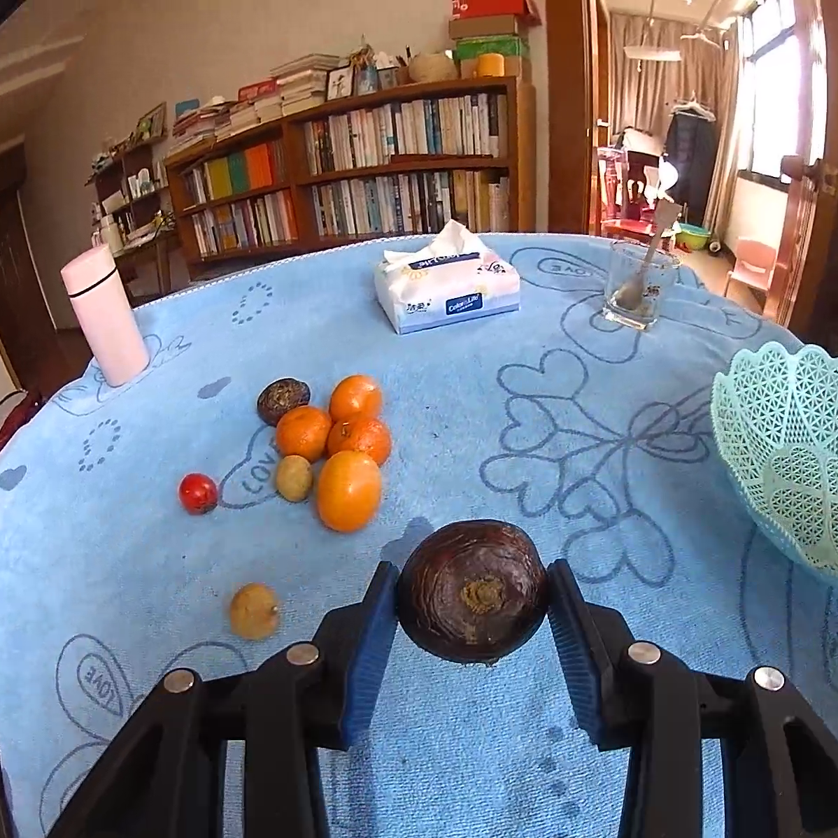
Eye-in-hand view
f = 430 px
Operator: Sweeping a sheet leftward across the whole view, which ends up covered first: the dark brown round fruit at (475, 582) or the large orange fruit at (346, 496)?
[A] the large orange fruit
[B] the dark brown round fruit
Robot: B
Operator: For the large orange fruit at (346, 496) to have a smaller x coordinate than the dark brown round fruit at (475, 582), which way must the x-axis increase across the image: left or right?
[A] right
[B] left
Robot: A
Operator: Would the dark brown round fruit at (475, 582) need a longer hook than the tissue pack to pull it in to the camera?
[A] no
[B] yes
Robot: A
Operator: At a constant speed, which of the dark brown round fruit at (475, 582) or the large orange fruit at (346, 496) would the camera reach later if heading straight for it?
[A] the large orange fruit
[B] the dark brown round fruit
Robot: A
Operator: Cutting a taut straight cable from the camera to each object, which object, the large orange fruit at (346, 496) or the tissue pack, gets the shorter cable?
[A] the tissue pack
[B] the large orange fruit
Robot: B
